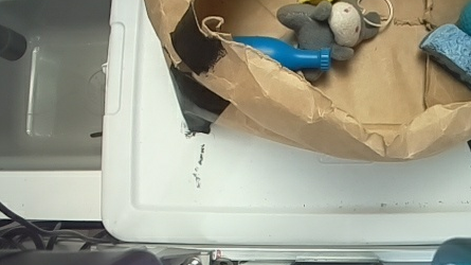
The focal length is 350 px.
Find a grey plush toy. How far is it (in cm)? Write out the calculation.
Pixel: (338, 27)
Opposite edges: (325, 0), (336, 59)
Apparent size = sqrt((336 - 325)^2 + (59 - 0)^2) = 60 px
Actual size ≈ 4.3 cm
Distance from the camera = focal length * actual size / apparent size = 350 * 4.3 / 60 = 25.1 cm
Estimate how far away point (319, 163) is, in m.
0.28
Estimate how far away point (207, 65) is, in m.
0.18
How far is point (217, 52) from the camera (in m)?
0.17
